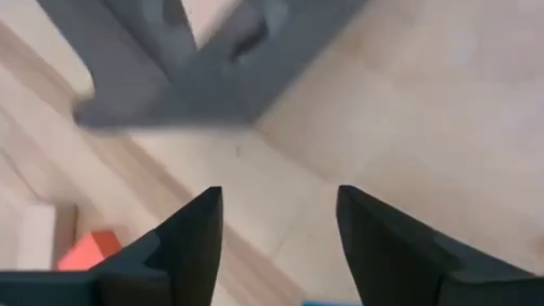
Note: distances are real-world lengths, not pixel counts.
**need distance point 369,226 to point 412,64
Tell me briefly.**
Approximately 3.4 inches.

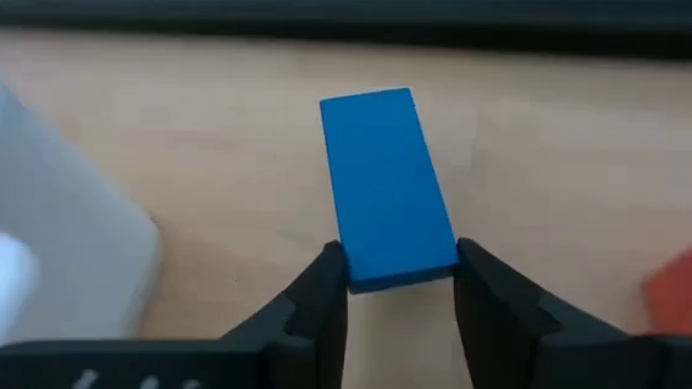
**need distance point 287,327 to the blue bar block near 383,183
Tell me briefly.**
Approximately 2.4 inches.

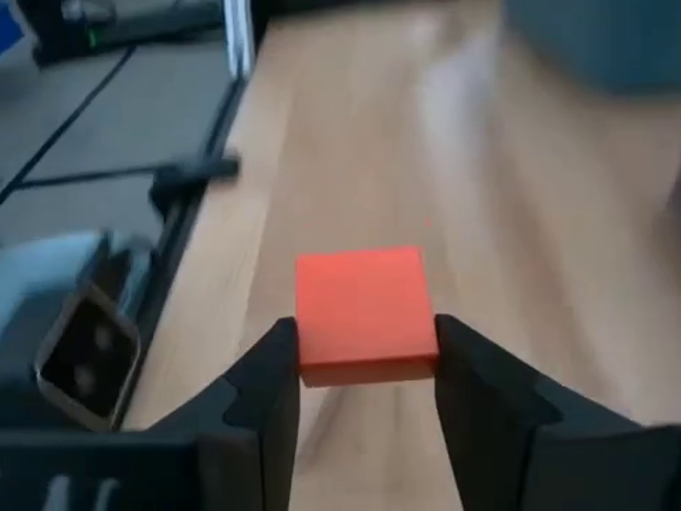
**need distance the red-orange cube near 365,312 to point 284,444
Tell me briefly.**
Approximately 1.3 inches.

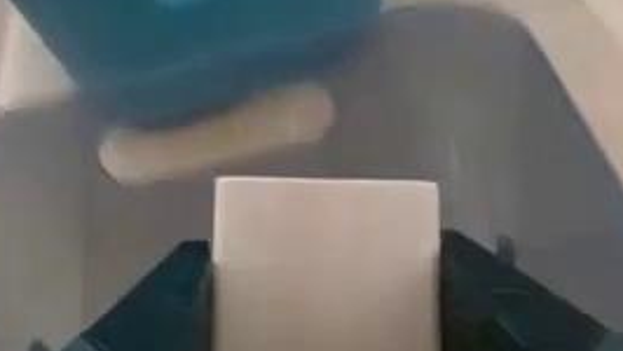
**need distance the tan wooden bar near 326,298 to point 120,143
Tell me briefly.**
Approximately 7.7 inches.

